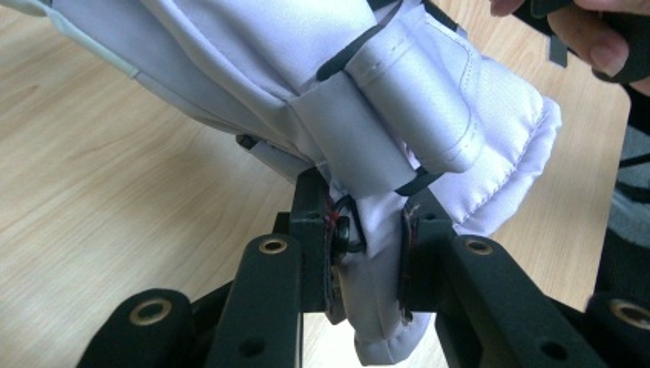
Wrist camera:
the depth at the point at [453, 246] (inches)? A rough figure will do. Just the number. 3
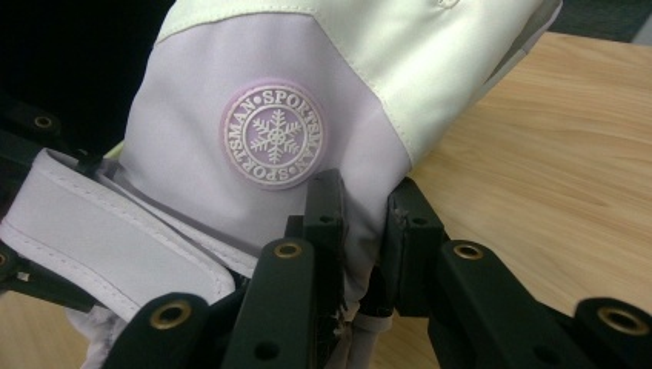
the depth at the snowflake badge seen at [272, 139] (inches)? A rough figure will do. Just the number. 4
